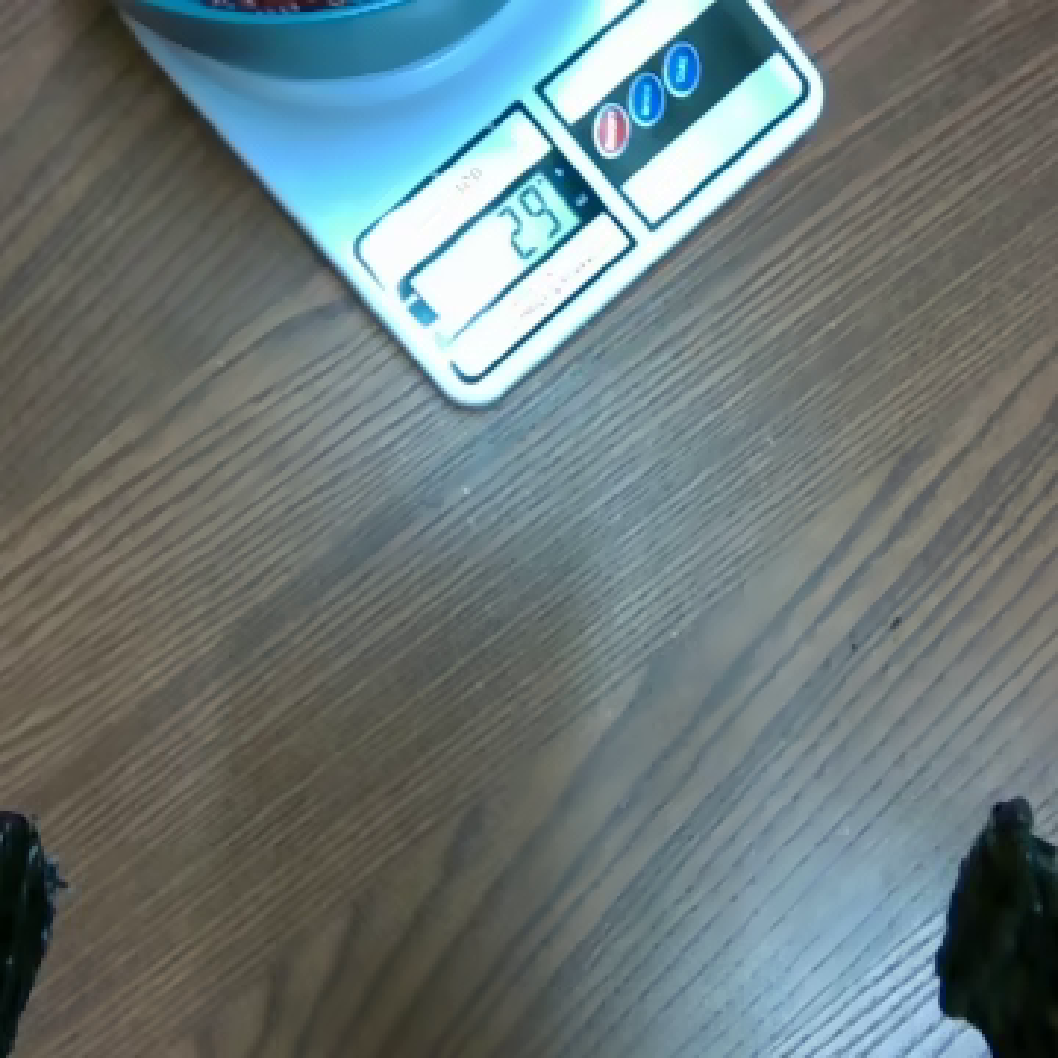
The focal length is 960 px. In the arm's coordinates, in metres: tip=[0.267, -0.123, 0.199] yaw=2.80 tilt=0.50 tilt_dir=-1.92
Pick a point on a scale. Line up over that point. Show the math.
Scale: at (495, 174)
Spot straight below the gripper: (510, 668)
Offset right in the image ~ -0.006 m
Offset up in the image ~ 0.149 m
Image right, in the arm's axes = (cos(yaw), sin(yaw)) = (cos(2.80), sin(2.80)) = (-0.942, 0.335)
Image up, in the arm's axes = (-sin(yaw), cos(yaw)) = (-0.335, -0.942)
Move = offset right * image right + offset up * image up = -0.006 * (-0.942, 0.335) + 0.149 * (-0.335, -0.942) = (-0.044, -0.142) m
Goal = tip + move = (0.267, -0.123) + (-0.044, -0.142) = (0.223, -0.265) m
Length of the move = sqrt((-0.044)**2 + (-0.142)**2) = 0.149 m
Lined up already (within 0.02 m)? 0.149 >= 0.02, so no
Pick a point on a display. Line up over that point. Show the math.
Display: at (533, 218)
Spot straight below the gripper: (510, 668)
Offset right in the image ~ 0.006 m
Offset up in the image ~ 0.137 m
Image right, in the arm's axes = (cos(yaw), sin(yaw)) = (cos(2.80), sin(2.80)) = (-0.942, 0.335)
Image up, in the arm's axes = (-sin(yaw), cos(yaw)) = (-0.335, -0.942)
Move = offset right * image right + offset up * image up = 0.006 * (-0.942, 0.335) + 0.137 * (-0.335, -0.942) = (-0.052, -0.127) m
Goal = tip + move = (0.267, -0.123) + (-0.052, -0.127) = (0.215, -0.250) m
Length of the move = sqrt((-0.052)**2 + (-0.127)**2) = 0.137 m
Lined up already (within 0.02 m)? 0.137 >= 0.02, so no
